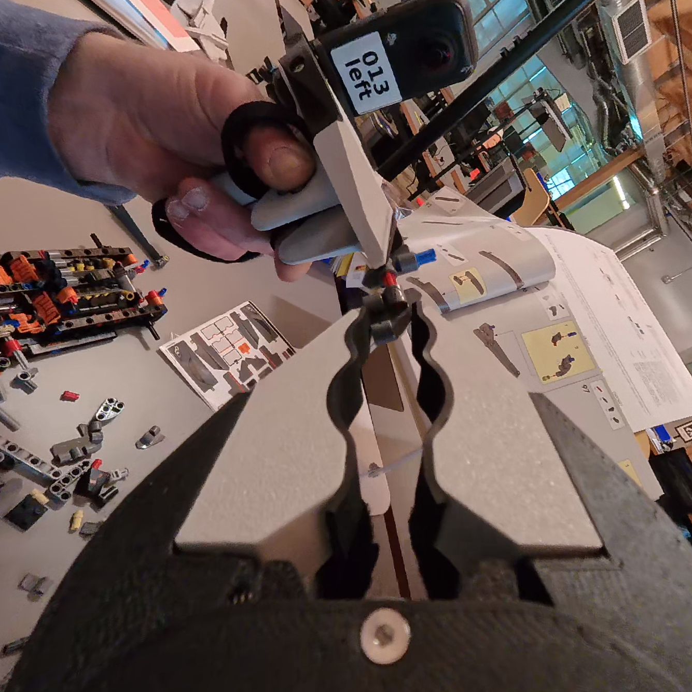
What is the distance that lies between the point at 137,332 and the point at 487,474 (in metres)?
0.42

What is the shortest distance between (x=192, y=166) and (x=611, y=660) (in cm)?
25.8

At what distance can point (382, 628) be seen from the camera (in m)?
0.05

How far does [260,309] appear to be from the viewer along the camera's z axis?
575 mm

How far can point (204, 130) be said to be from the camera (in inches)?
8.56

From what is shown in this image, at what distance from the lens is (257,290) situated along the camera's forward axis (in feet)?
1.93

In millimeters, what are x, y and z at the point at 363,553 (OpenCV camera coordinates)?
(24, 244, 490)

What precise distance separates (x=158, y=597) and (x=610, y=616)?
6.1 centimetres

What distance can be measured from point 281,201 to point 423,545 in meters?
0.52

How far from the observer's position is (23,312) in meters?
0.35

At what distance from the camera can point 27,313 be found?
0.35 m

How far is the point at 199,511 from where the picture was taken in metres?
0.07

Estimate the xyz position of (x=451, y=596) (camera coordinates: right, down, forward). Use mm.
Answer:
(136, 315, 511)

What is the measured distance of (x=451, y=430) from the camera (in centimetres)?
8.1

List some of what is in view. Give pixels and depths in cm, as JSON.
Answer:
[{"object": "small black connector", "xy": [388, 323], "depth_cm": 14.2}, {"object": "red pin", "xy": [388, 279], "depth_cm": 15.4}, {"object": "open instruction booklet", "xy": [538, 334], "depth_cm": 44.4}, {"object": "grey table", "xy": [53, 554], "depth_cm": 30.2}, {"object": "sticker sheet", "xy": [225, 350], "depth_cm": 49.3}]
